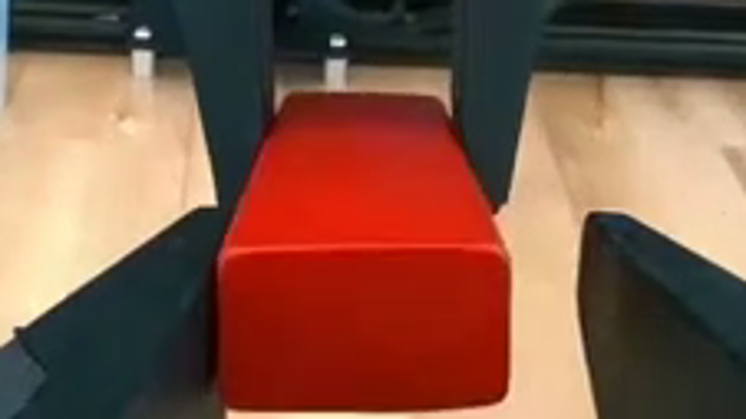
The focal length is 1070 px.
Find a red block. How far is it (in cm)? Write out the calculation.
Position in the image: (364, 258)
Edge pixels: (222, 252), (503, 252)
Size in pixels = 503 - 222 = 281 px
Actual size ≈ 2.5 cm
Distance = focal length · actual size / size in pixels = 1070 · 2.5 / 281 = 9.5 cm
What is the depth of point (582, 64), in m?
0.622
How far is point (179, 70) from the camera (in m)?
0.600
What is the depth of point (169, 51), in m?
0.596
